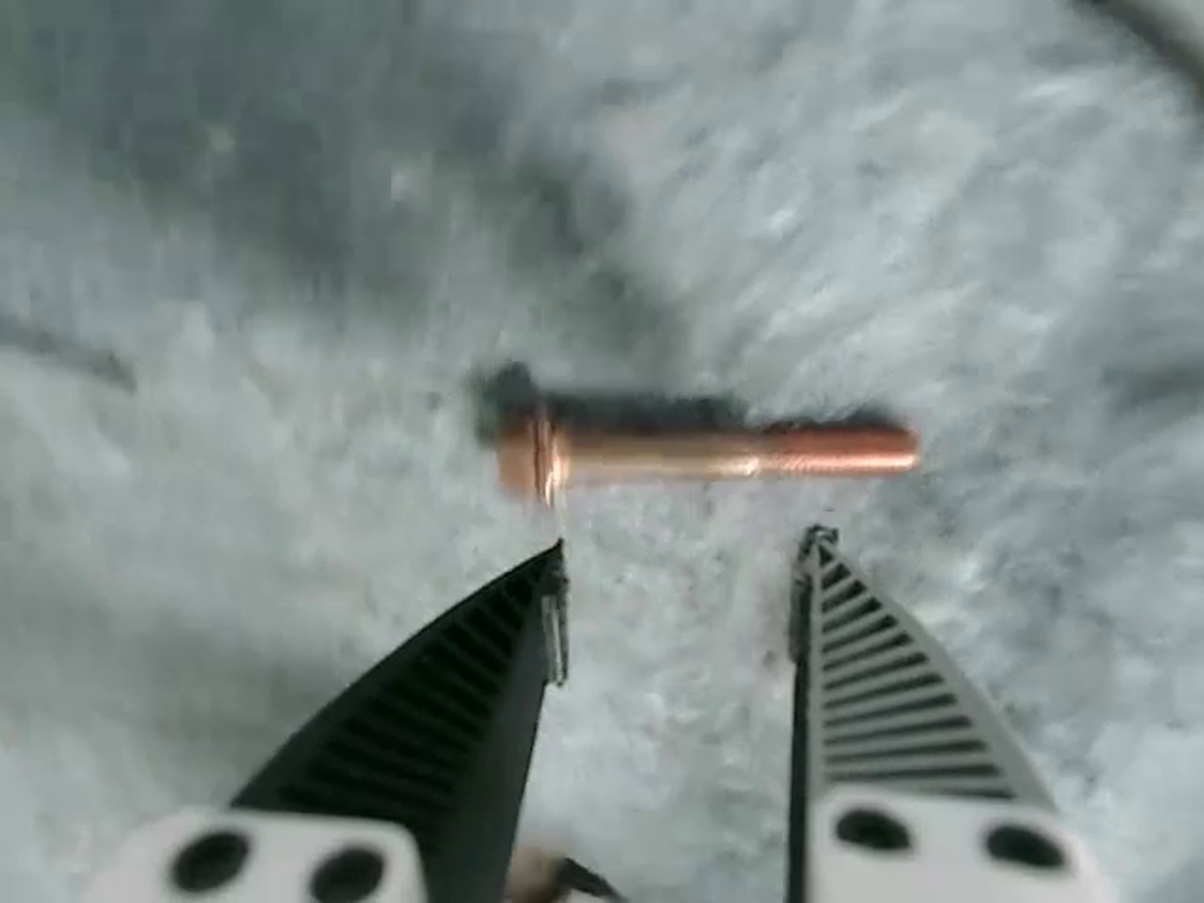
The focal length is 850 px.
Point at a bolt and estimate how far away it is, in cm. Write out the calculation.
Pixel: (706, 454)
Edges: (498, 455), (893, 474)
Apparent span = √((893 - 498)² + (474 - 455)²) = 395 px
True span ≈ 7.5 cm
Distance from the camera = focal length · true span / apparent span = 850 · 7.5 / 395 = 16.1 cm
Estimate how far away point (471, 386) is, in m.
0.162
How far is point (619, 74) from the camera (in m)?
0.138
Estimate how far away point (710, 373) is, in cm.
15.7
